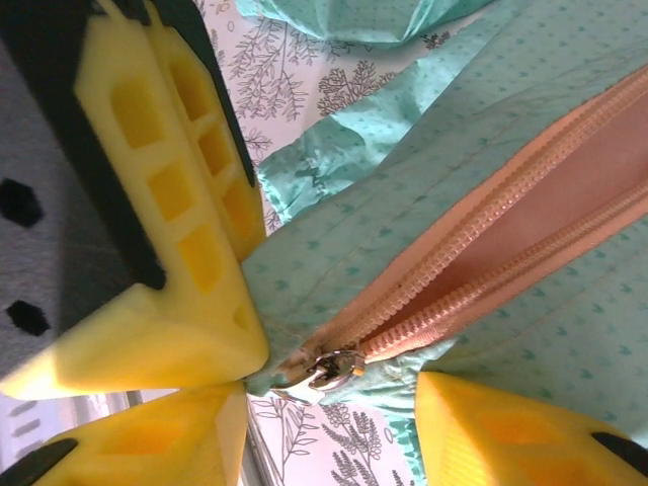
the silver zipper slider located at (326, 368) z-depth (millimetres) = 81
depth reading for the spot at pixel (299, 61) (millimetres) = 222
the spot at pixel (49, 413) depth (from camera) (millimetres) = 208
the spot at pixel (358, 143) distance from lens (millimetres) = 181
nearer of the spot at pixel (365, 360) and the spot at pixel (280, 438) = spot at pixel (365, 360)
